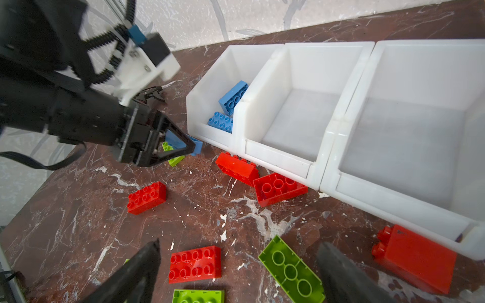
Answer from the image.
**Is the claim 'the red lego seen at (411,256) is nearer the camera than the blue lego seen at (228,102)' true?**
yes

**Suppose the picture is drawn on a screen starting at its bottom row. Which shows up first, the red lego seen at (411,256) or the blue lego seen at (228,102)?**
the red lego

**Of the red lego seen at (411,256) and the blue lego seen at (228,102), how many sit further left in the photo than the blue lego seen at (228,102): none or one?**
none

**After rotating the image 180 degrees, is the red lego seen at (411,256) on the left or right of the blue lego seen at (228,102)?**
left

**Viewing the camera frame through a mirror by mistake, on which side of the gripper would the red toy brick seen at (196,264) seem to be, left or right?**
right

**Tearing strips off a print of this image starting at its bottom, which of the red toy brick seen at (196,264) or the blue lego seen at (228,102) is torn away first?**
the red toy brick

